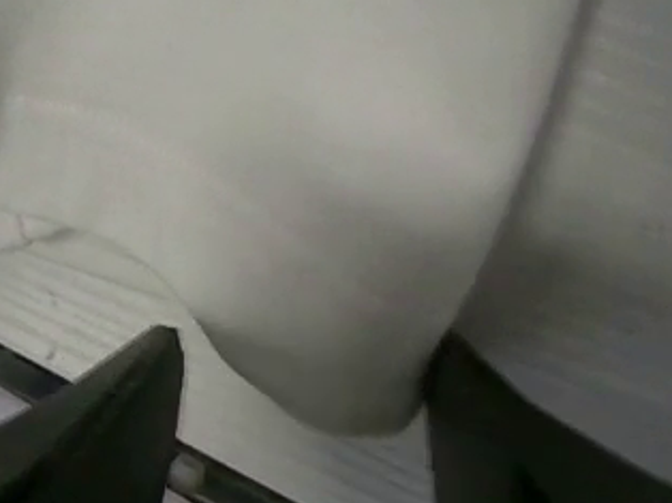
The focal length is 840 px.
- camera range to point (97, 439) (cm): 9.3
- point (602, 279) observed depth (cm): 12.5
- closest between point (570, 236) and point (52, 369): point (570, 236)
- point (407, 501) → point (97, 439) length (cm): 9.1
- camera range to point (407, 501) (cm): 16.9
